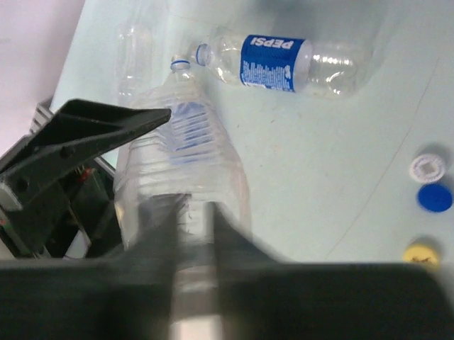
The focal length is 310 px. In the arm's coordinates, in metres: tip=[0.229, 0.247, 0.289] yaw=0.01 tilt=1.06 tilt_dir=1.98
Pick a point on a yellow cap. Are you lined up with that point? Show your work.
Yellow cap: pixel (421, 254)
Where the gripper would land if lowered vertically: (328, 192)
Offset right in the image ~ 0.091 m
Offset up in the image ~ -0.065 m
Image right, in the arm's axes = (cos(yaw), sin(yaw)) = (cos(0.01), sin(0.01)) = (1.000, 0.010)
Image up, in the arm's axes = (-sin(yaw), cos(yaw)) = (-0.010, 1.000)
Move = offset right * image right + offset up * image up = 0.091 * (1.000, 0.010) + (-0.065) * (-0.010, 1.000) = (0.092, -0.064) m
Goal = tip + move = (0.229, 0.247) + (0.092, -0.064) = (0.321, 0.183) m
Distance to move = sqrt(0.092**2 + (-0.064)**2) = 0.112 m
Lined up (within 0.02 m)? 0.112 >= 0.02, so no
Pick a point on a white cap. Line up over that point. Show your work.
White cap: pixel (428, 166)
Where the gripper would land if lowered vertically: (328, 192)
Offset right in the image ~ 0.100 m
Offset up in the image ~ 0.026 m
Image right, in the arm's axes = (cos(yaw), sin(yaw)) = (cos(0.01), sin(0.01)) = (1.000, 0.010)
Image up, in the arm's axes = (-sin(yaw), cos(yaw)) = (-0.010, 1.000)
Move = offset right * image right + offset up * image up = 0.100 * (1.000, 0.010) + 0.026 * (-0.010, 1.000) = (0.100, 0.027) m
Goal = tip + move = (0.229, 0.247) + (0.100, 0.027) = (0.329, 0.274) m
Distance to move = sqrt(0.100**2 + 0.027**2) = 0.104 m
Lined up before moving (within 0.02 m)? 0.104 >= 0.02, so no
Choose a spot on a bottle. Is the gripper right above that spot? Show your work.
Bottle: pixel (286, 64)
Where the gripper would land if lowered vertically: (328, 192)
Offset right in the image ~ -0.029 m
Offset up in the image ~ 0.149 m
Image right, in the arm's axes = (cos(yaw), sin(yaw)) = (cos(0.01), sin(0.01)) = (1.000, 0.010)
Image up, in the arm's axes = (-sin(yaw), cos(yaw)) = (-0.010, 1.000)
Move = offset right * image right + offset up * image up = -0.029 * (1.000, 0.010) + 0.149 * (-0.010, 1.000) = (-0.030, 0.149) m
Goal = tip + move = (0.229, 0.247) + (-0.030, 0.149) = (0.199, 0.396) m
Distance to move = sqrt((-0.030)**2 + 0.149**2) = 0.152 m
Lined up (within 0.02 m)? 0.152 >= 0.02, so no
